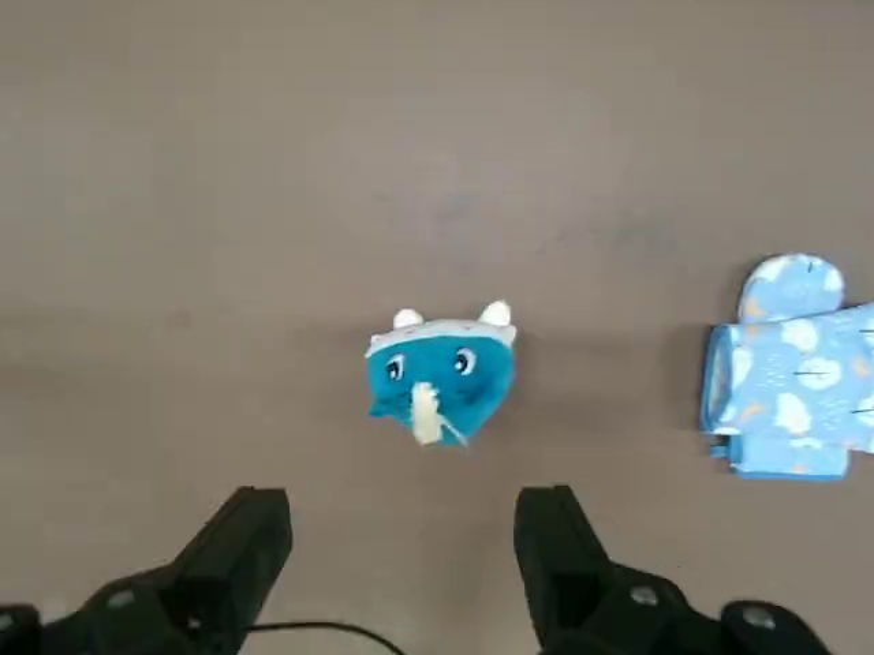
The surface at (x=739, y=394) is 37 millimetres above the tabletop.
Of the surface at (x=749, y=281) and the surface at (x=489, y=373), the surface at (x=489, y=373) is higher.
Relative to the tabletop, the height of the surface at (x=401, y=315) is 15 millimetres.
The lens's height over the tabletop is 619 millimetres.
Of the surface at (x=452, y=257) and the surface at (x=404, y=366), the surface at (x=452, y=257) is lower.
